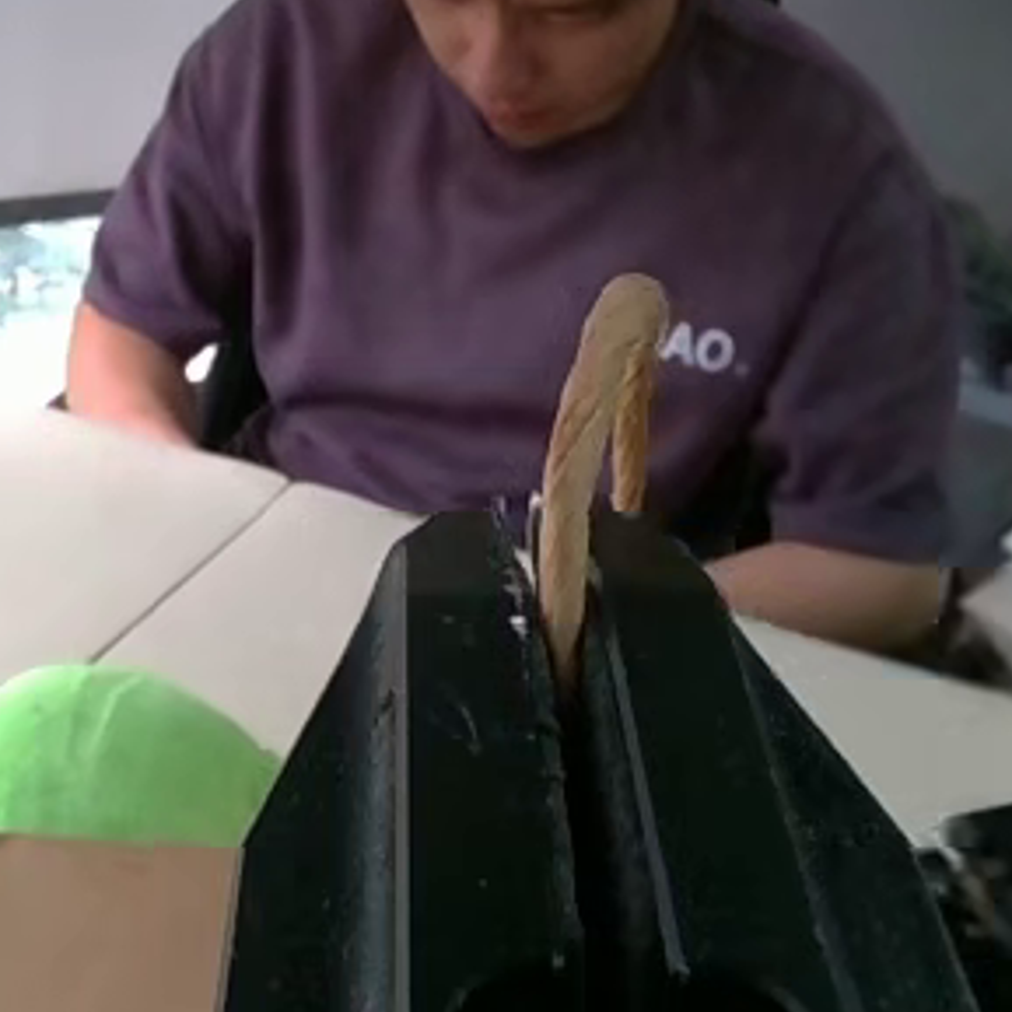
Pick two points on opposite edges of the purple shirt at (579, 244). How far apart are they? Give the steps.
Actual size ≈ 54.4 cm
Endpoints: (118, 198), (954, 283)
Size in the image = sqrt((954 - 118)^2 + (283 - 198)^2) = 840 px
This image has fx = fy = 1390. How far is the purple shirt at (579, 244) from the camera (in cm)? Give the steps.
Distance = focal length * actual size / size in the image = 1390 * 54.4 / 840 = 90.0 cm
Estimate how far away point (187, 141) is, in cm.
91.8
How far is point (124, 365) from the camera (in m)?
0.94
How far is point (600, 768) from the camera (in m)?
0.07
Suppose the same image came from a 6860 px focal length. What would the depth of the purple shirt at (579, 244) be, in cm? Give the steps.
Distance = focal length * actual size / size in the image = 6860 * 54.4 / 840 = 444.3 cm
